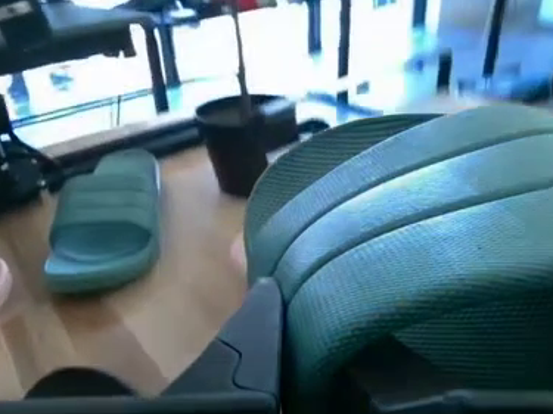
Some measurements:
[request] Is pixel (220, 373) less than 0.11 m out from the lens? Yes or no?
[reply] yes
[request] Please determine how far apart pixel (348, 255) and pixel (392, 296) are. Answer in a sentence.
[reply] The actual distance between pixel (348, 255) and pixel (392, 296) is close to 0.015 m.
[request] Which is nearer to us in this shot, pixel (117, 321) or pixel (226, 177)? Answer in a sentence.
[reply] Of pixel (117, 321) and pixel (226, 177), the lower depth value goes to pixel (117, 321).
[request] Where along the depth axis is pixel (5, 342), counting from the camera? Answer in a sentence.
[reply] Looking through the camera, pixel (5, 342) is about 0.379 m away.
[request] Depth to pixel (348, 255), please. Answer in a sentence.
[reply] The estimated depth of pixel (348, 255) from the camera is 0.089 m.
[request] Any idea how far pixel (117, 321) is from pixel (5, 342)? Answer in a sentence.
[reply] As the crow flies, pixel (117, 321) to pixel (5, 342) is 0.092 m.
